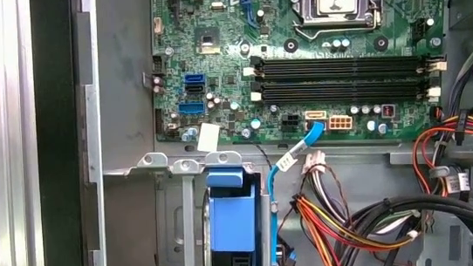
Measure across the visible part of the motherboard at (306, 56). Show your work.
Actual span ≈ 24.0 cm
Opposite edges: (153, 56), (442, 56)
Span in pixels = 442 - 153 = 289 px
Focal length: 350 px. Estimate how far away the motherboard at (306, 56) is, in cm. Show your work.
Depth = focal length × actual span / span in pixels = 350 × 24.0 / 289 = 29.1 cm
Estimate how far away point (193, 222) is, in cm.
17.3
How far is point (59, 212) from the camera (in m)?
0.156
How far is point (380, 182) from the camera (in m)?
0.309
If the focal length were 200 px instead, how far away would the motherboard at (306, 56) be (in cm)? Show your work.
Depth = focal length × actual span / span in pixels = 200 × 24.0 / 289 = 16.6 cm
